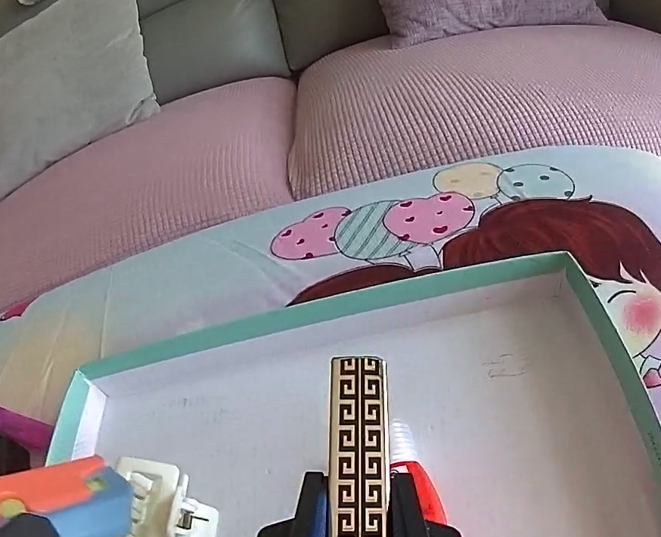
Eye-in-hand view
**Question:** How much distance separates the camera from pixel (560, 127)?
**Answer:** It's roughly 41.2 centimeters from the lens.

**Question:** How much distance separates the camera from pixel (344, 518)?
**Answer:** It's roughly 9.9 centimeters from the lens.

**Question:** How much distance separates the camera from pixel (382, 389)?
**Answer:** It's roughly 12.0 centimeters from the lens.

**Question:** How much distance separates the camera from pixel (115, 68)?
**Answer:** It's roughly 73.9 centimeters from the lens.

